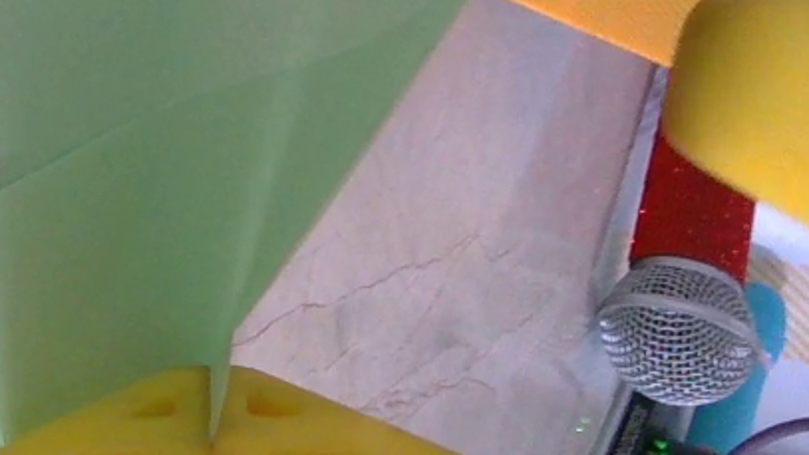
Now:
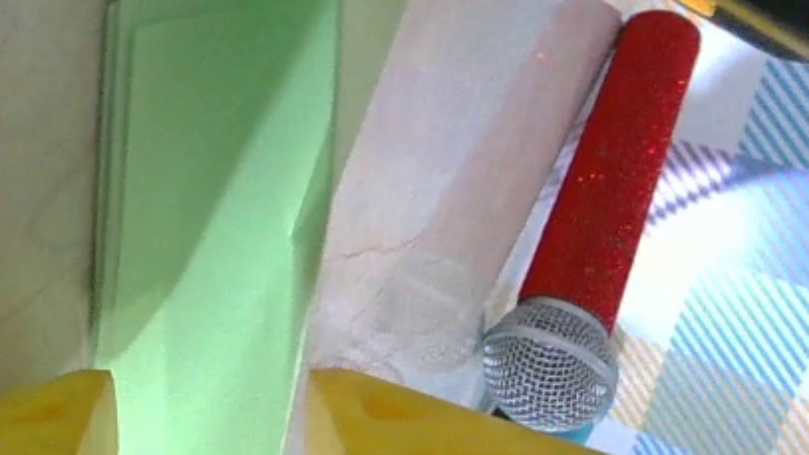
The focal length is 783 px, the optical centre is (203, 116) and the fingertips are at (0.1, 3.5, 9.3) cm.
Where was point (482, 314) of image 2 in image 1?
[591, 286]
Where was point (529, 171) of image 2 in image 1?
[613, 124]
